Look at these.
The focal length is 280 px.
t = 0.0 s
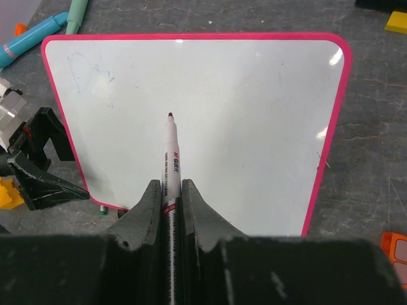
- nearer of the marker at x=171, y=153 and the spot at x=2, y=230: The marker at x=171, y=153
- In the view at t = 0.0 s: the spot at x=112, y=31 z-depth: 0.589 meters
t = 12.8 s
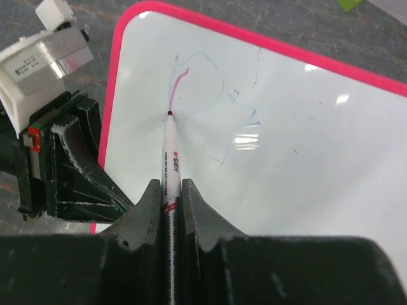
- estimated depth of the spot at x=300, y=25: 0.426 meters
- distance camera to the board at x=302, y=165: 0.180 meters
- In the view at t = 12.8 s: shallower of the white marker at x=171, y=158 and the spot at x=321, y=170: The white marker at x=171, y=158
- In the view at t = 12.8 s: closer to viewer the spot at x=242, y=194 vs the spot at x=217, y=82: The spot at x=217, y=82
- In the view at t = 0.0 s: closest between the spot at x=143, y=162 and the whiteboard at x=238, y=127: The whiteboard at x=238, y=127
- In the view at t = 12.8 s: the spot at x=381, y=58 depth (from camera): 0.436 meters
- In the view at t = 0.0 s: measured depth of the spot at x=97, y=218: 0.483 meters
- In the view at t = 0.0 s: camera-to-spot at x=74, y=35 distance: 0.311 meters
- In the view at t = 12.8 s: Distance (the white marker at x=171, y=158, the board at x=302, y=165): 0.086 meters
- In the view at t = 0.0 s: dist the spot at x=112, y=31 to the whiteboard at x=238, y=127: 0.440 meters
